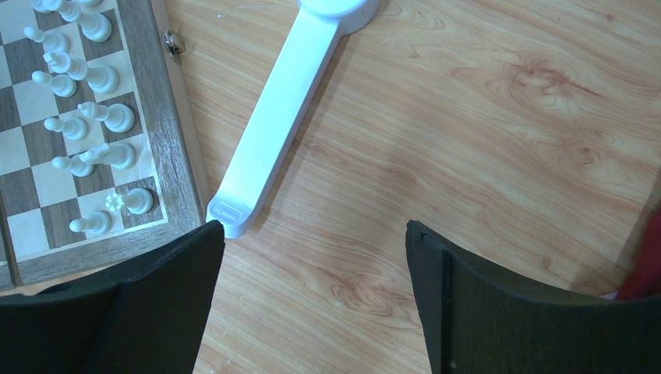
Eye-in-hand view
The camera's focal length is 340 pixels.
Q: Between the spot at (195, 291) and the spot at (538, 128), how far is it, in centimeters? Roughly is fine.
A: 23 centimeters
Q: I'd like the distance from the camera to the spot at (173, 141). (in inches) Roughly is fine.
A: 9 inches
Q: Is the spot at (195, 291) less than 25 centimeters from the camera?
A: Yes
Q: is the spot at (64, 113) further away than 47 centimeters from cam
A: No
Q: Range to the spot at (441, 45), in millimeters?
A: 234 millimeters
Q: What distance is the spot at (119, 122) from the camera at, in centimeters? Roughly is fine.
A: 22 centimeters
